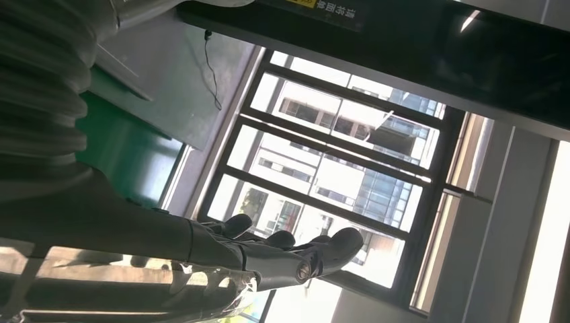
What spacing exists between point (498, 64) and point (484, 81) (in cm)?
2.9

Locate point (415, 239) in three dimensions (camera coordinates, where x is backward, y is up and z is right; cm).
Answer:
(-242.7, -62.6, 110.6)

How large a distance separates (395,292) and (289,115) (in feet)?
6.054

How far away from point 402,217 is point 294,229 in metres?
0.955

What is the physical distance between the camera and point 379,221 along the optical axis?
8.356ft

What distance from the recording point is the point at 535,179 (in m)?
2.178

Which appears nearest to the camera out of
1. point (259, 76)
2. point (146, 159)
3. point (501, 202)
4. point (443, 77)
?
point (443, 77)

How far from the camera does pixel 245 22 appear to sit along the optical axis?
1.438ft

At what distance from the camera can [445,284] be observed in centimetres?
222.4

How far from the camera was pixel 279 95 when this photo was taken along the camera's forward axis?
2.956m

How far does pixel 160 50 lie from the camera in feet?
1.478

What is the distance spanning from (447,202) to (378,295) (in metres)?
0.970

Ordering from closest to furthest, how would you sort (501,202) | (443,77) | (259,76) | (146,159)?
(443,77) < (146,159) < (501,202) < (259,76)

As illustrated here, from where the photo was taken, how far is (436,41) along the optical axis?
40.5 cm

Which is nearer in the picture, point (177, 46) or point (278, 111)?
point (177, 46)

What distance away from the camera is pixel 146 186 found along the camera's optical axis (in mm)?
685

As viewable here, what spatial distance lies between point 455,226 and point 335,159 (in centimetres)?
113.3

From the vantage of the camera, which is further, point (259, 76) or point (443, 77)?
point (259, 76)

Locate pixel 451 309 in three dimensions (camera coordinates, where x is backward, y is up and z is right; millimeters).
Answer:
(-2175, -1095, 1272)

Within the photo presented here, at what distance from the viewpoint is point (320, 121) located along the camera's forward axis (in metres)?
2.823

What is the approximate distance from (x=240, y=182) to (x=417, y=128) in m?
1.727

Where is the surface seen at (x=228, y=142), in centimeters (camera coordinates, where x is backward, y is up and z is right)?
(-293.2, 22.8, -56.2)

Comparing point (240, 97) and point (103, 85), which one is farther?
point (240, 97)
